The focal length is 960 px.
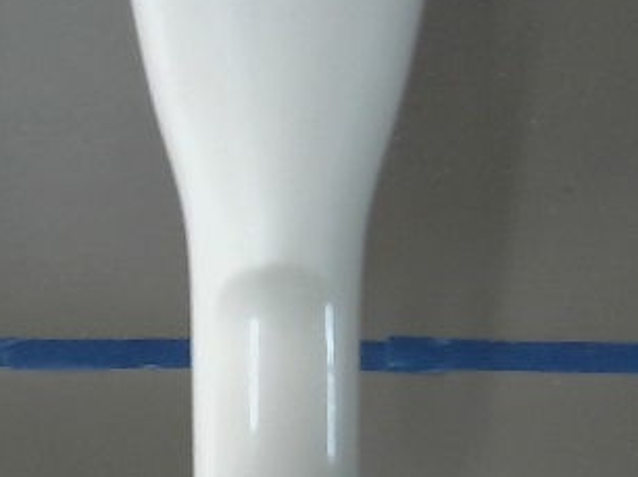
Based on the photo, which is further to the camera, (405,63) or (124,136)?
(124,136)

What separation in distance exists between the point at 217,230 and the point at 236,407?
2.4 cm

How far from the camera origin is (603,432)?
28.8 centimetres

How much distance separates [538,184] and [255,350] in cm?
14.7

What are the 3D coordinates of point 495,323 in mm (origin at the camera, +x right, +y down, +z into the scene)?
(48, 24, 273)

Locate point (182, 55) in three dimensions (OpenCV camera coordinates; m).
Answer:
(-0.018, -0.025, 0.128)

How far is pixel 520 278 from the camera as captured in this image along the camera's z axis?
26.8 cm

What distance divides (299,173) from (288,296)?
1.6 centimetres

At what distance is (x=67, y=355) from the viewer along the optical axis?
0.27 meters

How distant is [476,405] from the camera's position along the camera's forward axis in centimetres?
28.3

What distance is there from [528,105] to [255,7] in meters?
0.14

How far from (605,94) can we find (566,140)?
0.56 inches

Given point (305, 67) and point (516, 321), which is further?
point (516, 321)

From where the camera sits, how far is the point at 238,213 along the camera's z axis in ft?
0.42

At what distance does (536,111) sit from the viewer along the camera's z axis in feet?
0.82

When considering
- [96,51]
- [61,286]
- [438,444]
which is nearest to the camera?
[96,51]

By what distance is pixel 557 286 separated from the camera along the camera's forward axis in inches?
10.61

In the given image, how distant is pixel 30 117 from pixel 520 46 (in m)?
0.12

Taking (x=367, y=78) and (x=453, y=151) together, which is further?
(x=453, y=151)

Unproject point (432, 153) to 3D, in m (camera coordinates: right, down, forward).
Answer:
(0.029, -0.022, 0.252)

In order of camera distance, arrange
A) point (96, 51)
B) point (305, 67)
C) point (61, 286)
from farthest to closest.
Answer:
point (61, 286) > point (96, 51) > point (305, 67)

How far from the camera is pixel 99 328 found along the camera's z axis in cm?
26.7

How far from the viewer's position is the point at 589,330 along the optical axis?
27.6 cm
